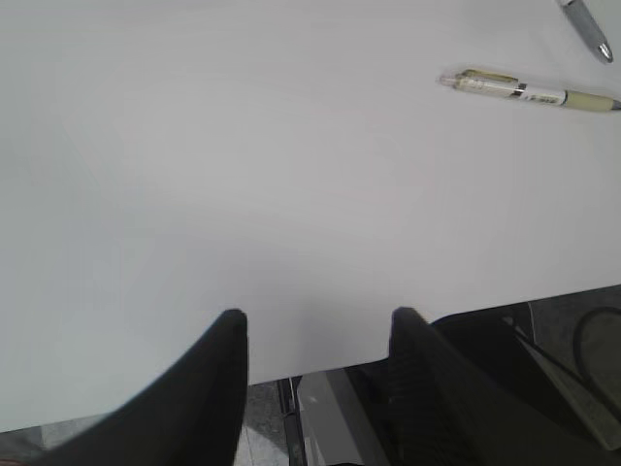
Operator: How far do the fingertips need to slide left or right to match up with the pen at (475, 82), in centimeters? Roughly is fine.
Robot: Maybe 12 cm to the right.
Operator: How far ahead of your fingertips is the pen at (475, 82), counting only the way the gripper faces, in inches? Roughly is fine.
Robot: 10 in in the pointing direction.
